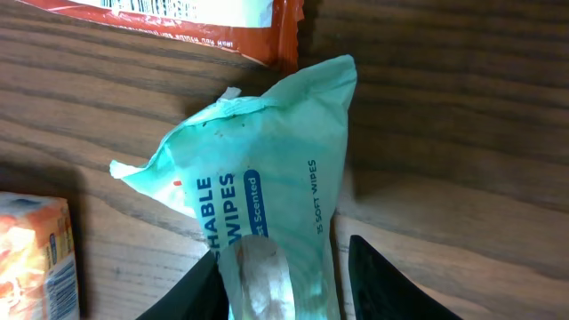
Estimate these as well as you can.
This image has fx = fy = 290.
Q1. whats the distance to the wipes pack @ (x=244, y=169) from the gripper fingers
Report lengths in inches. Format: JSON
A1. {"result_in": 1.5}

